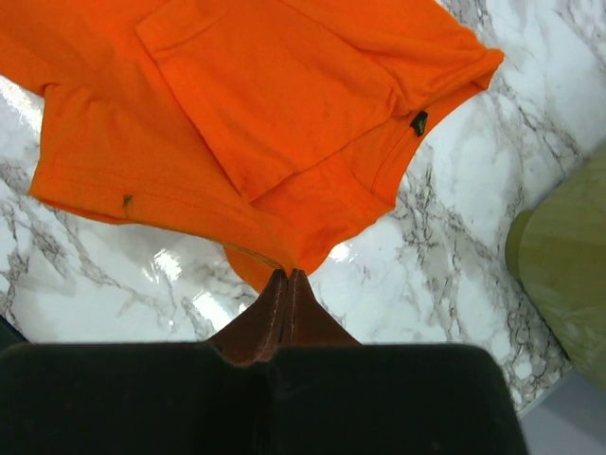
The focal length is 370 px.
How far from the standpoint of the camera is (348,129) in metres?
0.31

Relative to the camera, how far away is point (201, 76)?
11.00 inches

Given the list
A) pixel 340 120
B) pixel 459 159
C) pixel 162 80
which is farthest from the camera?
pixel 459 159

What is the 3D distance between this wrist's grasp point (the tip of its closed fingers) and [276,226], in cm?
14.5

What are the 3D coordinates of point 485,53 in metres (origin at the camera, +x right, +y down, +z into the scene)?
(0.146, -0.143, 0.299)

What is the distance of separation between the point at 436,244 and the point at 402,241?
0.115 feet

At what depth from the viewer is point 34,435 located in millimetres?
30

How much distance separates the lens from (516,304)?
389mm

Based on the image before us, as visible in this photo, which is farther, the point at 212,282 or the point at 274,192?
the point at 212,282

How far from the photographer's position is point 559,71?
1.169 ft

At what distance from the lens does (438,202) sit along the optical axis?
0.35 m

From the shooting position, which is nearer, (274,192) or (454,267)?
(274,192)

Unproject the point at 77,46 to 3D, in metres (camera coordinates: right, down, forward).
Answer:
(-0.159, -0.127, 0.256)

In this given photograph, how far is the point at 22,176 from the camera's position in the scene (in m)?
0.28

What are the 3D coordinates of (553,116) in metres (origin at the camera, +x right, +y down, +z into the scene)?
(0.245, -0.112, 0.363)

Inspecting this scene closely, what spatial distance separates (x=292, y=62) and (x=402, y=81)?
9.2 centimetres

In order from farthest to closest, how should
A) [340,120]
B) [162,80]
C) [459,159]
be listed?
1. [459,159]
2. [340,120]
3. [162,80]

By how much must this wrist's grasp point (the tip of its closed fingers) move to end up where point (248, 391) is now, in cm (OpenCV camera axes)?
(-0.1, 0.2, -10.1)

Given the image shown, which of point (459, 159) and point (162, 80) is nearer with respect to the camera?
point (162, 80)

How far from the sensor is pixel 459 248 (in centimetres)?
36.4

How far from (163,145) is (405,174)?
0.21 metres

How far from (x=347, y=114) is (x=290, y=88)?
5.2cm

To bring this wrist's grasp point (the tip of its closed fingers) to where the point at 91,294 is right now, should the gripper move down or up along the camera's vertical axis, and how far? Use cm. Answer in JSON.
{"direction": "down", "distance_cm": 3.3}

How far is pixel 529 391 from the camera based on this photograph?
0.41m

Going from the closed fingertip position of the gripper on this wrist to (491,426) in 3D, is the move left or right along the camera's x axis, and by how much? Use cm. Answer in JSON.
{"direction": "right", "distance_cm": 2.1}

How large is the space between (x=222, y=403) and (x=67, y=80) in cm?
29.5

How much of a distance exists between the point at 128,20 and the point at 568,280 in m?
0.39
